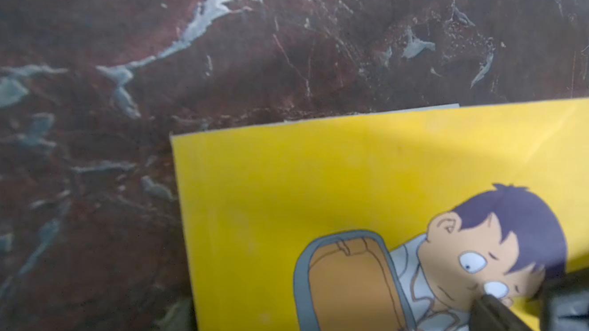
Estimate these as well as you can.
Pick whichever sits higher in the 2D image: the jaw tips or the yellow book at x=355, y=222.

the yellow book at x=355, y=222

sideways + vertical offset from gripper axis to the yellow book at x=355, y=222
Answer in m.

right by 0.007 m, up by 0.028 m

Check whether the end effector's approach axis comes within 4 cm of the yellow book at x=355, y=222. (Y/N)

Y

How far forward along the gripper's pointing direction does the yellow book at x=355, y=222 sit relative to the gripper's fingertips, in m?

0.006 m

